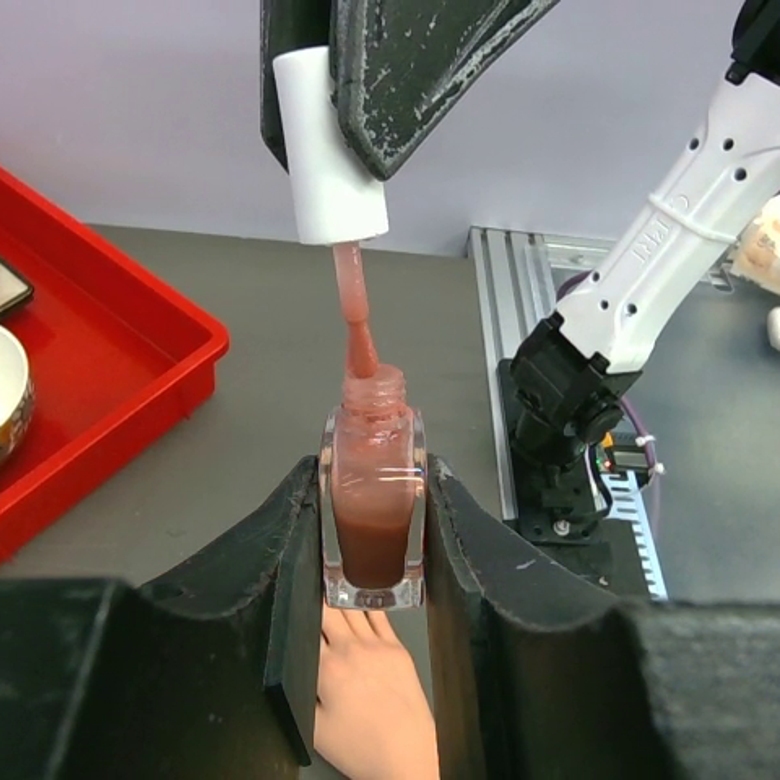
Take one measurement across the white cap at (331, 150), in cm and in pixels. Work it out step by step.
True size ≈ 3.0 cm
Opposite edges: (316, 48), (346, 242)
Apparent size = sqrt((346 - 316)^2 + (242 - 48)^2) = 196 px
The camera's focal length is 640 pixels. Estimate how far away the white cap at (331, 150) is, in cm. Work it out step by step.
Distance from the camera = focal length * true size / apparent size = 640 * 3.0 / 196 = 9.8 cm
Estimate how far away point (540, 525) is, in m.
0.527
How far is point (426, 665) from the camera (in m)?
0.462
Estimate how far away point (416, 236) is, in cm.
78.4
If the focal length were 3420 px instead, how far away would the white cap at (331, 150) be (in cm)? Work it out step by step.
Distance from the camera = focal length * true size / apparent size = 3420 * 3.0 / 196 = 52.3 cm
